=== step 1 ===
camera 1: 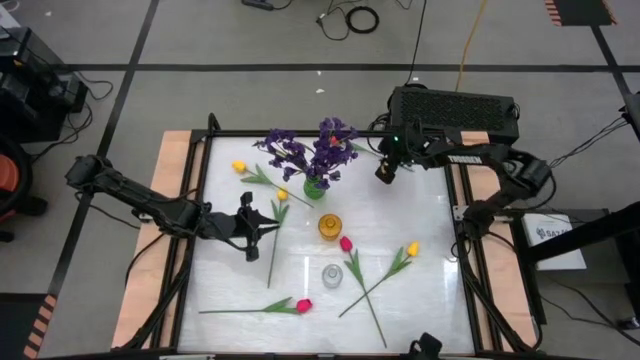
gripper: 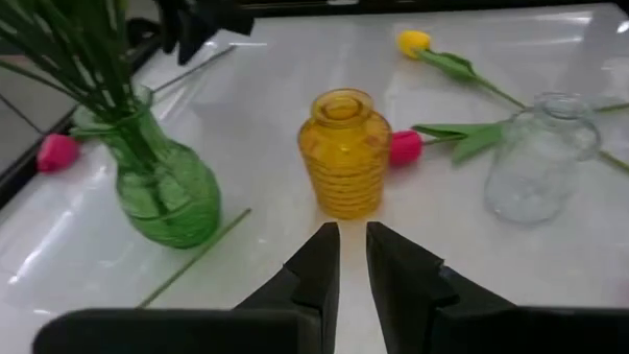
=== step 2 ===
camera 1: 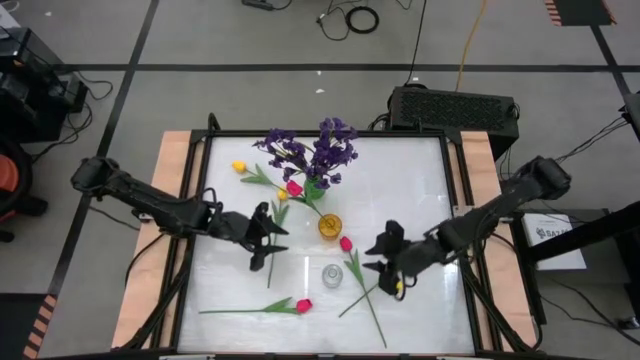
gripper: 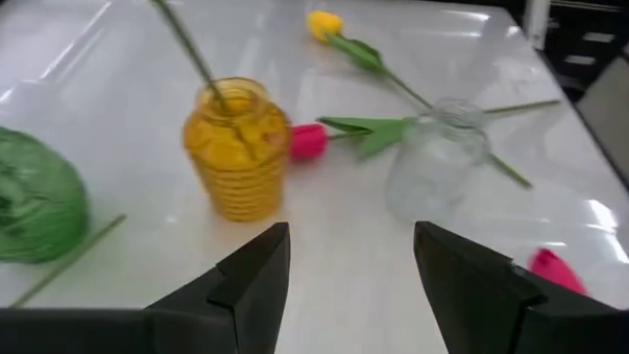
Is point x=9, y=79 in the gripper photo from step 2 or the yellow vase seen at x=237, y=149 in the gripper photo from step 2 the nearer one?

the yellow vase seen at x=237, y=149 in the gripper photo from step 2

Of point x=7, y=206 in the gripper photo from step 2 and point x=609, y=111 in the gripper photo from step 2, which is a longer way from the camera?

point x=609, y=111 in the gripper photo from step 2

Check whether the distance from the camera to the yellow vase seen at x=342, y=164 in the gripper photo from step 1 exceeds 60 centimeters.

no

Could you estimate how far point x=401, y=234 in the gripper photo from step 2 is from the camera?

27.6 centimeters

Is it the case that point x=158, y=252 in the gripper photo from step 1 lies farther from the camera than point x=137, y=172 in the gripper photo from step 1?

yes

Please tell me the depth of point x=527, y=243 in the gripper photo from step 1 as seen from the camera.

26.3 centimeters

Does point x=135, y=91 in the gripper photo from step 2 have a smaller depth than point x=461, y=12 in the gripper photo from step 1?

yes

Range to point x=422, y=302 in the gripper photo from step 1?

6.0 centimeters

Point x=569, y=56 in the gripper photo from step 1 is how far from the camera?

42.7 centimeters

